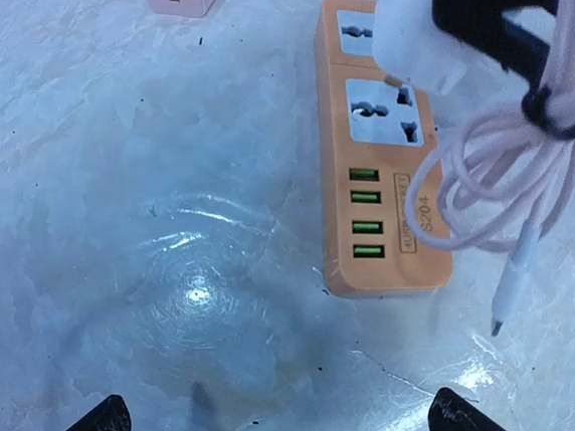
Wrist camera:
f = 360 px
Would carrying the white plug @ (416,43) to the orange power strip @ (380,170) move it farther from the camera or closer to the camera?
(a) farther (b) closer
(a)

what side of the gripper is the orange power strip @ (380,170) on, horizontally speaking, in this image?
(a) right (b) left
(a)

Which vertical direction in the frame gets the orange power strip @ (380,170) over to the white plug @ (416,43)?
(a) down (b) up
(b)

